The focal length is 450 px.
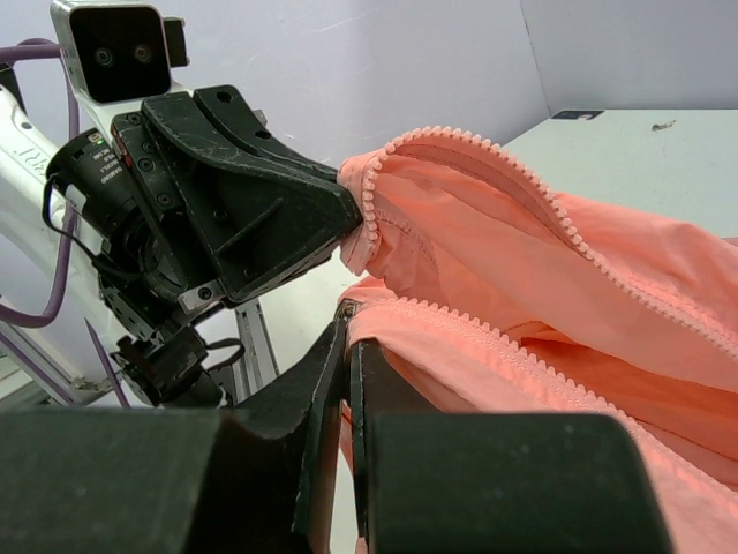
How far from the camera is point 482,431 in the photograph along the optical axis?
0.03 meters

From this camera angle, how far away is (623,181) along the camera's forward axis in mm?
580

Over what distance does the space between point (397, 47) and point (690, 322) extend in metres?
0.72

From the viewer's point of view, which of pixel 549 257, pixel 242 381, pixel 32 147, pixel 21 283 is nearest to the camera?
pixel 549 257

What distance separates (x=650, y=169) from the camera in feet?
1.88

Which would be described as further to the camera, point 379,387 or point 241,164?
point 241,164

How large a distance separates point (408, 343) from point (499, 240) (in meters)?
0.10

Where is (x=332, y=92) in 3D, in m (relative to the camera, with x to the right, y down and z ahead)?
(-0.063, -0.327, 0.770)

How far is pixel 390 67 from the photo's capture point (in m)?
0.79

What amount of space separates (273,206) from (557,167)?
2.082 feet

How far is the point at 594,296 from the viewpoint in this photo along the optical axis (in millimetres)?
214

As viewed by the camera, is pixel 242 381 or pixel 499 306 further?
pixel 242 381

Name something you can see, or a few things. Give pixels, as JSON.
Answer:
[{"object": "zipper teeth", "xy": [513, 161]}]

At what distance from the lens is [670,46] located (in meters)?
0.64

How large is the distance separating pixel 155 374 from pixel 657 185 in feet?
2.01

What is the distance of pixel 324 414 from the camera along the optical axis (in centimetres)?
7.5

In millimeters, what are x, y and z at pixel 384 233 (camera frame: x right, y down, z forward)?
(6, -21, 188)

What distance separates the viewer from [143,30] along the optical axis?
0.21 metres
